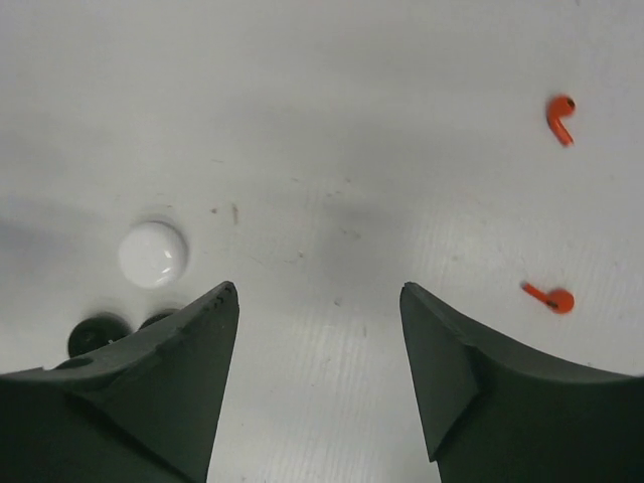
lens-to-white disc distance (mm):
278
camera range to the black discs (mm):
291
the white disc width estimate (mm):
50
